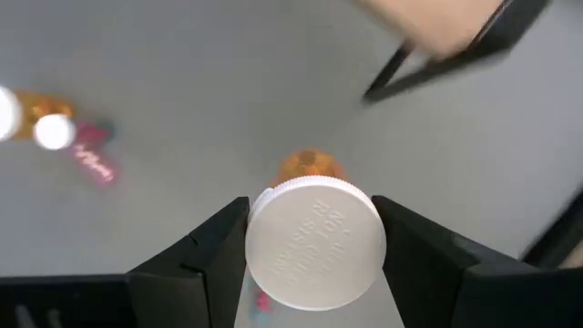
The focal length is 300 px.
A gripper closing on the white cap near (316, 240) needs an opening of about 4.1 cm.
